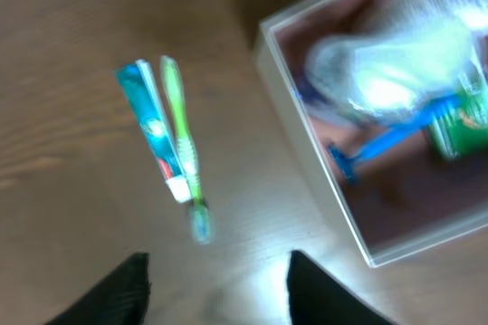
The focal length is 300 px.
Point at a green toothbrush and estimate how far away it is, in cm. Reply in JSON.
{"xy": [202, 226], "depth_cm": 31.4}
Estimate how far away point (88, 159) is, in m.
0.315
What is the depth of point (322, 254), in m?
0.310
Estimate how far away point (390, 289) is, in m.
0.310
